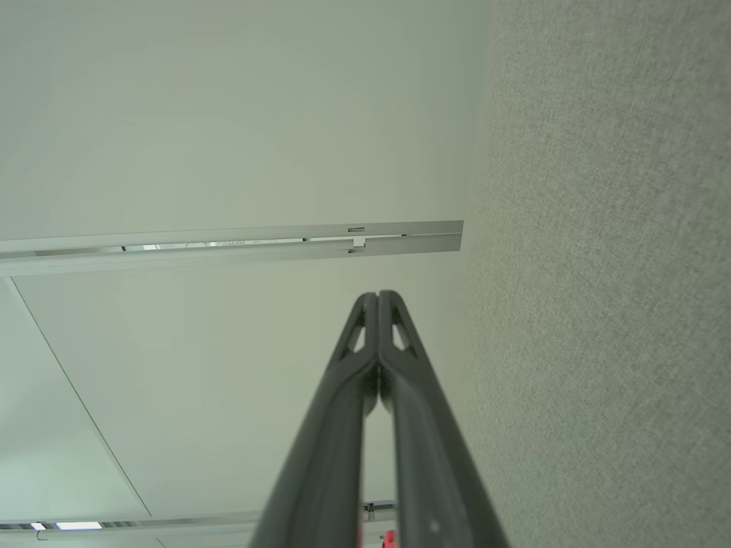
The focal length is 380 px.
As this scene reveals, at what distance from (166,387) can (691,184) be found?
1081 mm

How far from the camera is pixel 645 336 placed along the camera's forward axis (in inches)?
6.31

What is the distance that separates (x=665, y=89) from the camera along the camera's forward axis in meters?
0.146

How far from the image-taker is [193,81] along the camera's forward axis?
648mm

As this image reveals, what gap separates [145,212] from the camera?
767 mm

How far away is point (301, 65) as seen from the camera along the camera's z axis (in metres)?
0.641

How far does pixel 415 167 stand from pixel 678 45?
61.5cm

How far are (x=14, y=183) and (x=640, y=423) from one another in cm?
103.9

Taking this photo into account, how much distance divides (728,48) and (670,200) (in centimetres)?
5.4

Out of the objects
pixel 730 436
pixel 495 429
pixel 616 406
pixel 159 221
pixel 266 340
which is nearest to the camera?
pixel 730 436

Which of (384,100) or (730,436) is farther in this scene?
(384,100)

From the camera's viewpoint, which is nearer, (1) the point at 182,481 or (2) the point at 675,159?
(2) the point at 675,159

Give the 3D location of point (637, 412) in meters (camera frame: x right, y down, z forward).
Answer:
(0.122, 0.063, 0.166)

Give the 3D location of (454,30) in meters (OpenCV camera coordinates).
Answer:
(0.149, -0.411, 0.624)

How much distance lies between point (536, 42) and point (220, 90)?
579 mm

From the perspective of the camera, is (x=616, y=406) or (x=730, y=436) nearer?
(x=730, y=436)

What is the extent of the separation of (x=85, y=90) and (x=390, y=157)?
563 millimetres

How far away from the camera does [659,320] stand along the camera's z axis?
0.153 m

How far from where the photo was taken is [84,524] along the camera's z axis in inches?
48.29

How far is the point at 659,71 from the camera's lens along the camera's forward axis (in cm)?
14.9

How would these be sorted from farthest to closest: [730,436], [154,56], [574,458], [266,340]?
[266,340] → [154,56] → [574,458] → [730,436]

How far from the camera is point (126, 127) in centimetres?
68.4

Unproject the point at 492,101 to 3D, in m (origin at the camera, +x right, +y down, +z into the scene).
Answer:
(0.113, -0.154, 0.333)
